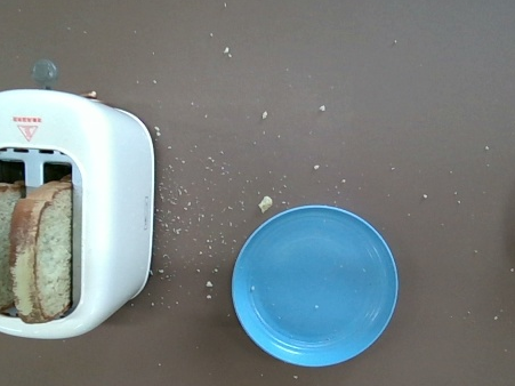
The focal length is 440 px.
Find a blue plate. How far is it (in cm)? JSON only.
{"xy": [314, 281], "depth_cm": 54.3}
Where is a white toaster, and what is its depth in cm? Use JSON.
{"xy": [32, 136], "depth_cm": 36.9}
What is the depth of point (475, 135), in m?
0.521
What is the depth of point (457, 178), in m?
0.528
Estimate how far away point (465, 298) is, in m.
0.549
